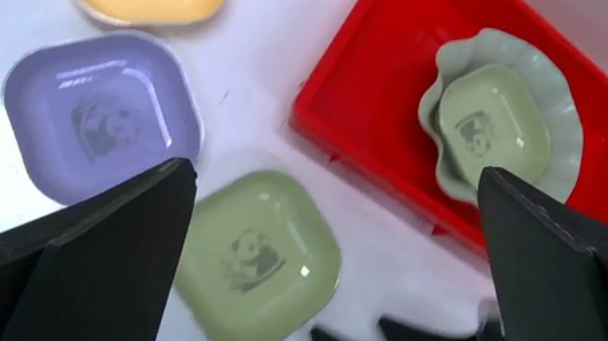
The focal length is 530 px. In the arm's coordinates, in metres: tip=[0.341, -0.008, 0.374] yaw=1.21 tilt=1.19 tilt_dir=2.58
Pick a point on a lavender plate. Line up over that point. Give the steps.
Lavender plate: pixel (101, 108)
Spot straight below the gripper: (162, 227)
Error right in the image ≈ -0.062 m
Error up in the image ≈ 0.100 m
Image right, in the arm's axes = (cos(yaw), sin(yaw)) = (cos(1.21), sin(1.21)) = (0.353, 0.936)
Image up, in the arm's axes = (-sin(yaw), cos(yaw)) = (-0.936, 0.353)
Move = error right × image right + error up × image up = -0.062 × (0.353, 0.936) + 0.100 × (-0.936, 0.353) = (-0.115, -0.023) m
Target = tip + move = (0.341, -0.008) + (-0.115, -0.023) = (0.226, -0.031) m
Length of the move = √((-0.115)² + (-0.023)²) = 0.117 m
Lined up already (within 0.02 m)? 0.117 ≥ 0.02, so no
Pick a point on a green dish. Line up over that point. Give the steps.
Green dish: pixel (257, 270)
Spot straight below the gripper: (162, 227)
Error right in the image ≈ 0.089 m
Error up in the image ≈ -0.038 m
Image right, in the arm's axes = (cos(yaw), sin(yaw)) = (cos(1.21), sin(1.21)) = (0.353, 0.936)
Image up, in the arm's axes = (-sin(yaw), cos(yaw)) = (-0.936, 0.353)
Move = error right × image right + error up × image up = 0.089 × (0.353, 0.936) + (-0.038) × (-0.936, 0.353) = (0.067, 0.070) m
Target = tip + move = (0.341, -0.008) + (0.067, 0.070) = (0.408, 0.062) m
Length of the move = √(0.067² + 0.070²) = 0.097 m
Lined up already (within 0.02 m)? 0.097 ≥ 0.02, so no
